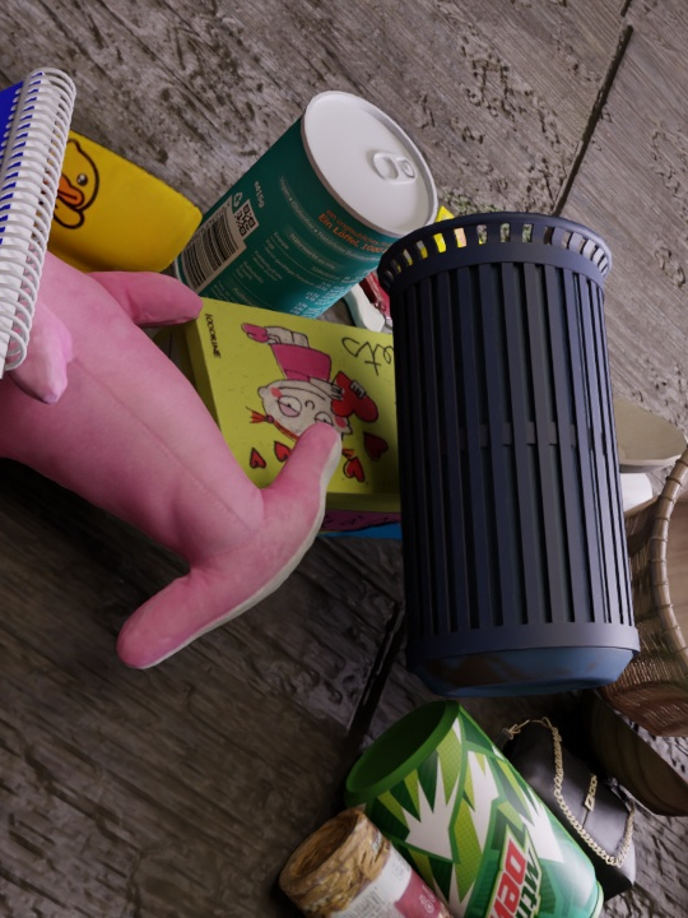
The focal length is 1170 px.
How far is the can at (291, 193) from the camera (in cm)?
73.5
